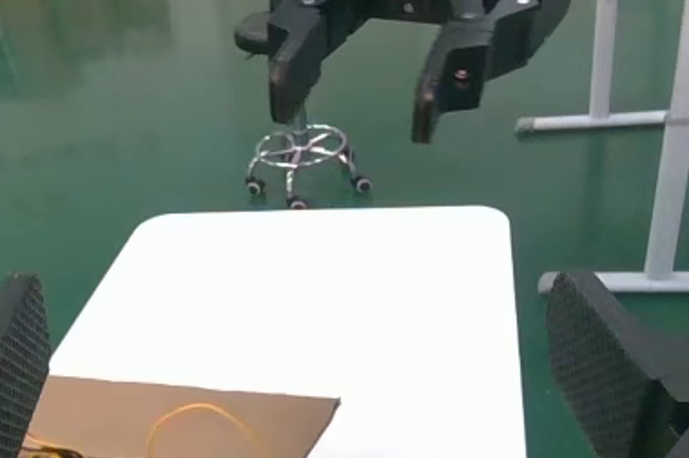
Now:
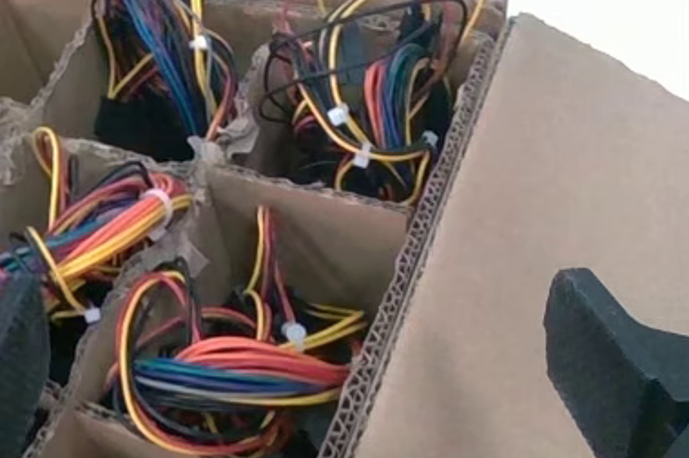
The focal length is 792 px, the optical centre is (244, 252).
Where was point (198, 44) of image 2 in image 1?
out of view
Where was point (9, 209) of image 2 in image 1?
out of view
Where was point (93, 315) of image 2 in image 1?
out of view
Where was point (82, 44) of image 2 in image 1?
out of view
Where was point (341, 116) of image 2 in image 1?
out of view
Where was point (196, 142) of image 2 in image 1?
out of view
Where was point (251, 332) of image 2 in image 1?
out of view
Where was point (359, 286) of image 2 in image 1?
out of view
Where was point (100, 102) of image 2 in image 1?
out of view
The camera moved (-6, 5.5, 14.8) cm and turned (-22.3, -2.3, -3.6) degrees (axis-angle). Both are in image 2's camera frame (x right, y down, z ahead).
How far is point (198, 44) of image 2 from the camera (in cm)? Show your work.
Match in image 1: out of view, so can't triangulate
Depth by eye ~ 29.6 cm
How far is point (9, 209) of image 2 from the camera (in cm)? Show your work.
Match in image 1: out of view, so can't triangulate
Depth by eye ~ 31.6 cm
